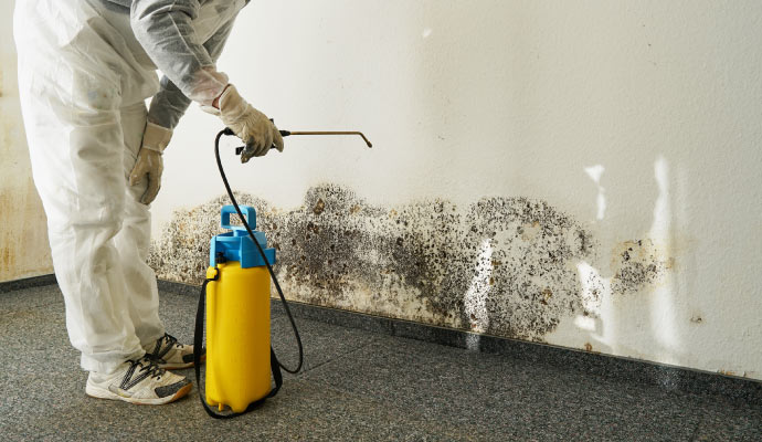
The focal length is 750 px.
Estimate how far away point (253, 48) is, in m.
2.918
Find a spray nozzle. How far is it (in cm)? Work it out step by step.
Location: (304, 133)
Endpoints: (224, 134), (363, 134)
Span in the image = 363 - 224 = 139 px
Real span ≈ 35.7 cm
Depth = focal length * real span / span in the image = 750 * 35.7 / 139 = 192.6 cm
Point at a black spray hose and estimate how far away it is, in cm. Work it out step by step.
Location: (258, 248)
Endpoints: (217, 135), (300, 369)
Span in the image = sqrt((300 - 217)^2 + (369 - 135)^2) = 248 px
Real span ≈ 61.4 cm
Depth = focal length * real span / span in the image = 750 * 61.4 / 248 = 185.7 cm
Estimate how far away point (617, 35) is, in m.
2.127
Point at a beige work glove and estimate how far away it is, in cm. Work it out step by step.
Location: (150, 160)
Endpoints: (144, 203), (157, 125)
Span in the image = sqrt((157 - 144)^2 + (203 - 125)^2) = 79 px
Real span ≈ 23.8 cm
Depth = focal length * real span / span in the image = 750 * 23.8 / 79 = 225.9 cm
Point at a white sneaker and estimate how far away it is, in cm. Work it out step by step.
Location: (138, 383)
Endpoints: (87, 382), (191, 385)
Span in the image = sqrt((191 - 87)^2 + (385 - 382)^2) = 104 px
Real span ≈ 27.8 cm
Depth = focal length * real span / span in the image = 750 * 27.8 / 104 = 200.5 cm
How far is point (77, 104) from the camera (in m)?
1.922
